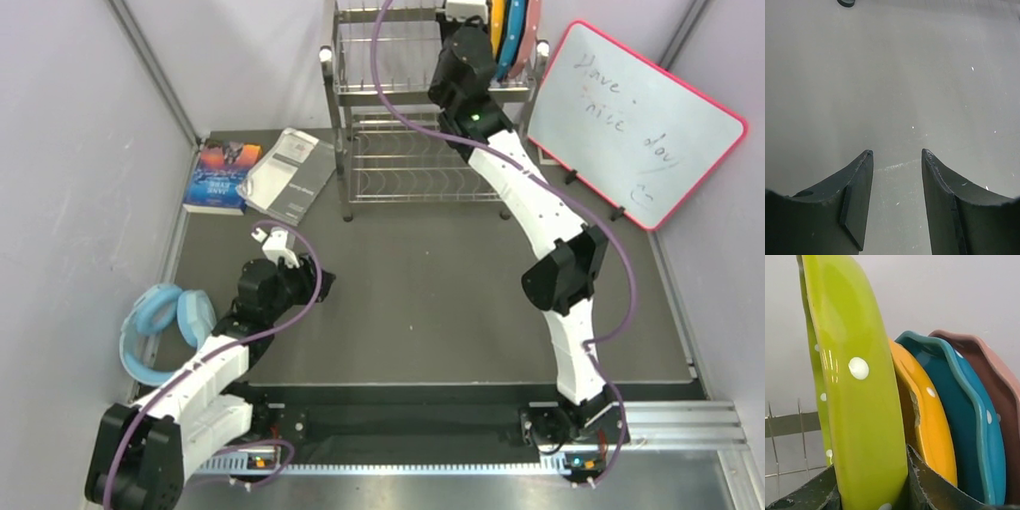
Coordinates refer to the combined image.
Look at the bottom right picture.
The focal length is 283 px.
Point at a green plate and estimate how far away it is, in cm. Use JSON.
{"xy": [852, 393], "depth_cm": 9.0}
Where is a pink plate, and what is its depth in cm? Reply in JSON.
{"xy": [1010, 421], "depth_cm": 16.4}
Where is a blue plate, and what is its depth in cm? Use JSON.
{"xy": [966, 421], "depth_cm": 16.0}
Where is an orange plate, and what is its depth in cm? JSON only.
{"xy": [927, 421], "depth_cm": 14.5}
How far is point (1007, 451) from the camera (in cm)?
16.4
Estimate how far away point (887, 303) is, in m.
0.325
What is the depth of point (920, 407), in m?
0.144
